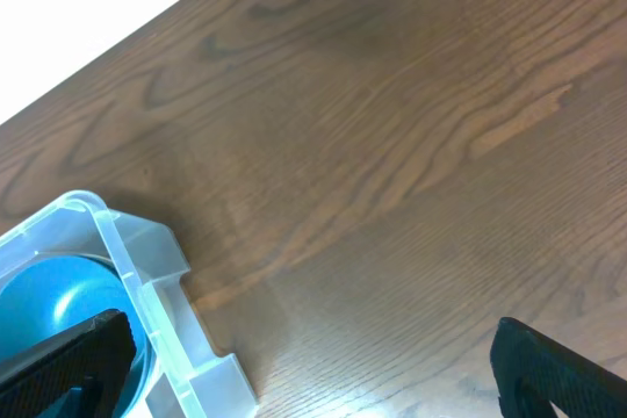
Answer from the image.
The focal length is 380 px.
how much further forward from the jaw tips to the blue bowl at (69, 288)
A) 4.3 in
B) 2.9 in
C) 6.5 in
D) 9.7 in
D) 9.7 in
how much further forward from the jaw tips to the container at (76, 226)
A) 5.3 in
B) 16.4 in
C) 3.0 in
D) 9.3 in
D) 9.3 in
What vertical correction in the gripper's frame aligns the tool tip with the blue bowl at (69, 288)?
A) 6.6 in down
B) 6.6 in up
A) 6.6 in down
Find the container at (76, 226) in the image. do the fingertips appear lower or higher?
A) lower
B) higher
A) lower
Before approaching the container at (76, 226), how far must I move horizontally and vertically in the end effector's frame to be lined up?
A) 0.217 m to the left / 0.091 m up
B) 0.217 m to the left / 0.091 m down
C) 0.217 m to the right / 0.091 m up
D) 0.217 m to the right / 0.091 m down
B) 0.217 m to the left / 0.091 m down
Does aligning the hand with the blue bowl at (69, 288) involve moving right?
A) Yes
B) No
B) No
